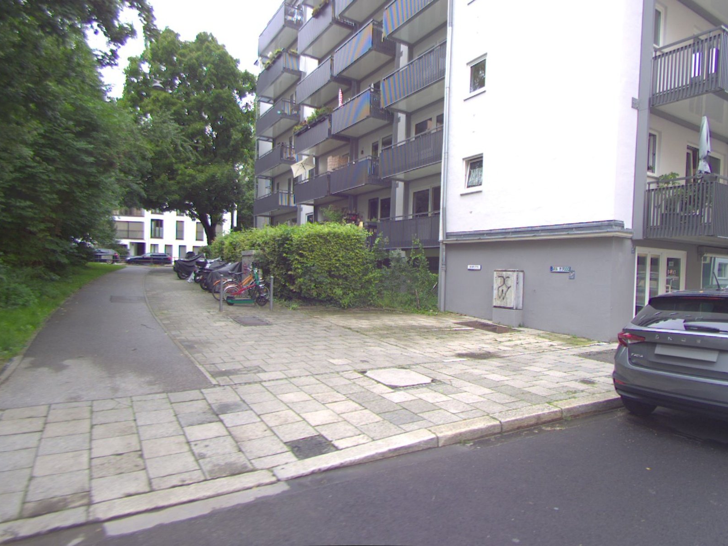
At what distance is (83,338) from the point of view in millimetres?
7288

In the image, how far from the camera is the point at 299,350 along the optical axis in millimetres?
7308

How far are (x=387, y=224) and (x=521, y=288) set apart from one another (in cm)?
715

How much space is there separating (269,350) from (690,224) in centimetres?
860

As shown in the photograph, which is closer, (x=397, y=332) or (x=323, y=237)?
(x=397, y=332)

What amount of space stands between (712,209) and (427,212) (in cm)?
1001

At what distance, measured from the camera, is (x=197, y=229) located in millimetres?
57831

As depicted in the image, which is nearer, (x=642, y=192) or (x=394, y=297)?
(x=642, y=192)

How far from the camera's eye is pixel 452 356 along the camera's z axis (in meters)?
7.48

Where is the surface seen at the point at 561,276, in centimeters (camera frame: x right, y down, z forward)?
(467, 9, 1063)

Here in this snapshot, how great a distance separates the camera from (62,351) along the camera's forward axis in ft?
20.4

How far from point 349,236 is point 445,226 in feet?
10.4

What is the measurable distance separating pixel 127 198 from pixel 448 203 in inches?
887

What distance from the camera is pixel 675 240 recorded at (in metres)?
11.2

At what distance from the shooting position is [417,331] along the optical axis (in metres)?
9.75

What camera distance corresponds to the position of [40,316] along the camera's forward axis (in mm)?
8754

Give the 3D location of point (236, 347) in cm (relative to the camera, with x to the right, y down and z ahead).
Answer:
(-210, 118, 734)

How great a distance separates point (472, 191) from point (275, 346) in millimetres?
8075

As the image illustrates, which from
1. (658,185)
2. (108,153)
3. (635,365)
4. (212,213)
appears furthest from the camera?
(212,213)

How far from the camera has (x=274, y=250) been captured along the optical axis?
1425 cm

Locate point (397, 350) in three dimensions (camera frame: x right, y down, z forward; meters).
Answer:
(0.58, 1.27, 7.64)

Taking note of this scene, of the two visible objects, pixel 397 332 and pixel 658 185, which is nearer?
pixel 397 332

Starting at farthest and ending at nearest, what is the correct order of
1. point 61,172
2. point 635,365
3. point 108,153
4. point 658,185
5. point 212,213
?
point 212,213 > point 108,153 > point 61,172 > point 658,185 > point 635,365
